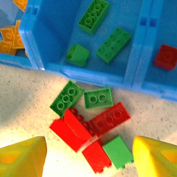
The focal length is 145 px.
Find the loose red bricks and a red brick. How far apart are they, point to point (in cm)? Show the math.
Loose red bricks: pixel (109, 118), depth ~ 23.8 cm
Red brick: pixel (167, 56), depth ~ 23.4 cm
Gap across the image ~ 13.9 cm
Depth gap = 23.8 - 23.4 = 0.4 cm
Straight-line distance = sqrt(gap across the image**2 + depth gap**2) = sqrt(13.9**2 + 0.4**2) = 13.9 cm
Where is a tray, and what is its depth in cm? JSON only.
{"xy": [79, 72], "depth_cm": 22.6}
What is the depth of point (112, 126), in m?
0.234
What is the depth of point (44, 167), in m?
0.268
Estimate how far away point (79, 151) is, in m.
0.260
